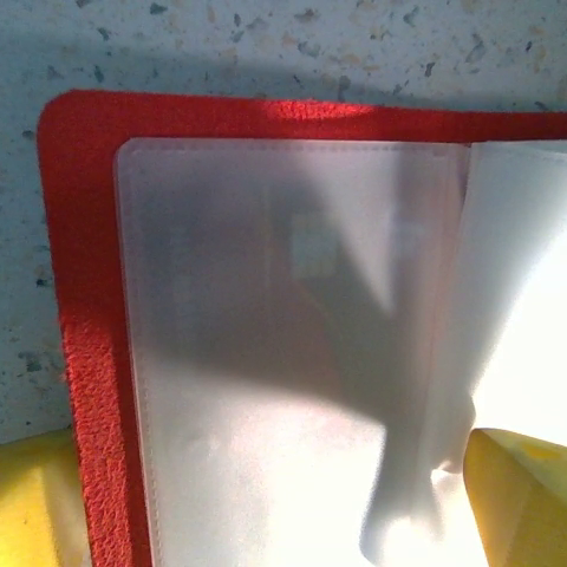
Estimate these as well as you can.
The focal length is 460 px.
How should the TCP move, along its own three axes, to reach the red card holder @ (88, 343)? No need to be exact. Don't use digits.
three centimetres to the left, then four centimetres up, then one centimetre back

